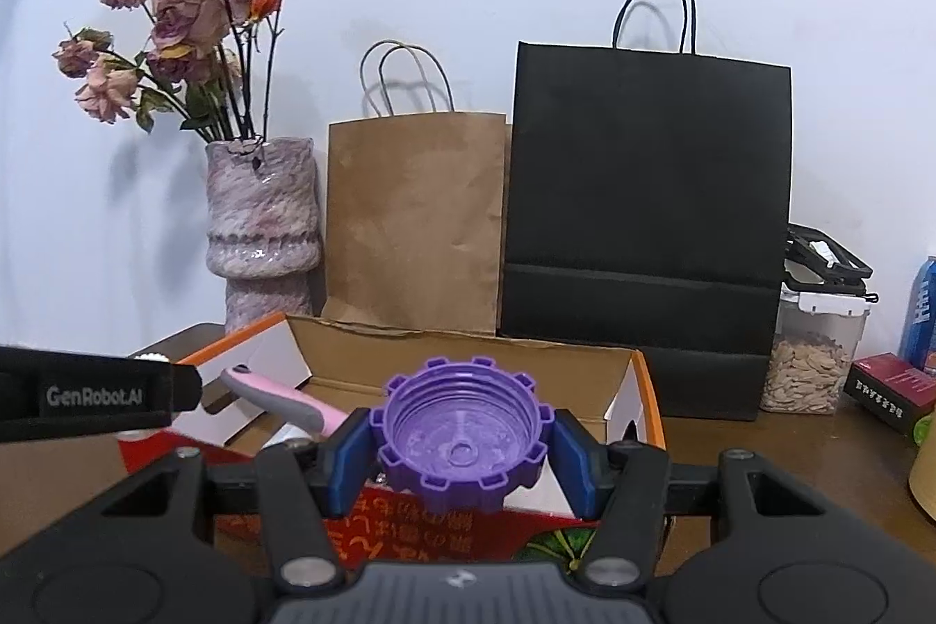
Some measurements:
Operator: The purple notched cap less wide than 100mm? Write 1 for yes and 0 for no.
Robot: 1
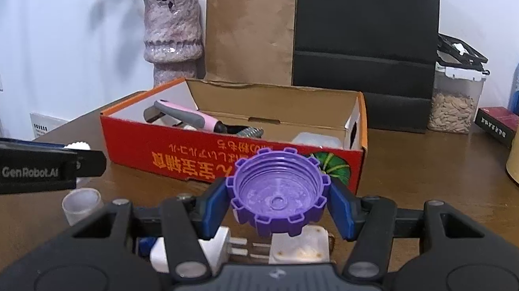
Operator: The purple cap less wide than 33mm? Write 1 for yes and 0 for no.
Robot: 0
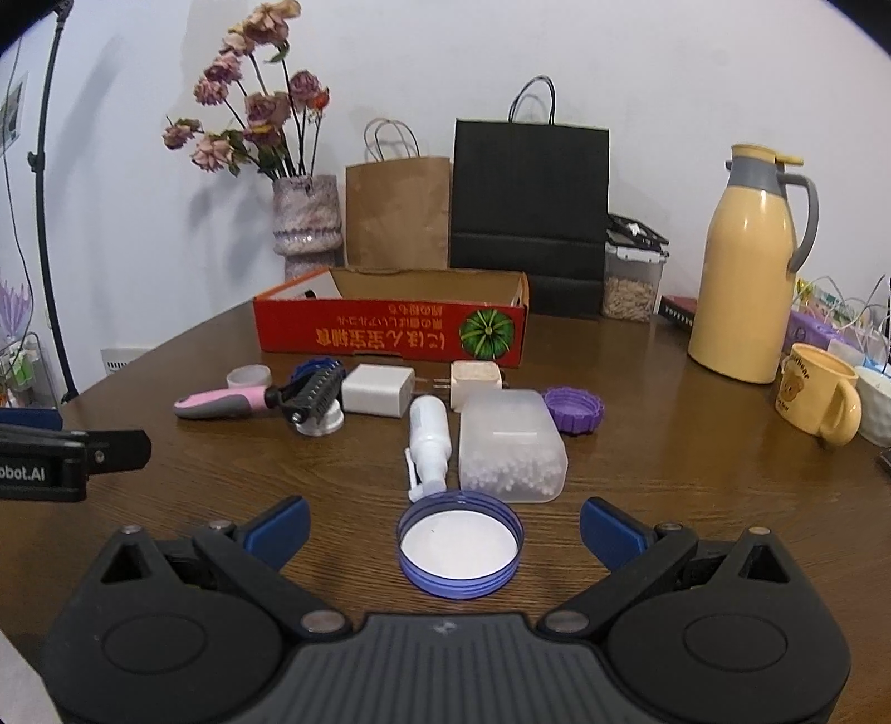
Operator: The small white spray bottle less wide than 70mm? Write 1 for yes and 0 for no.
Robot: 1
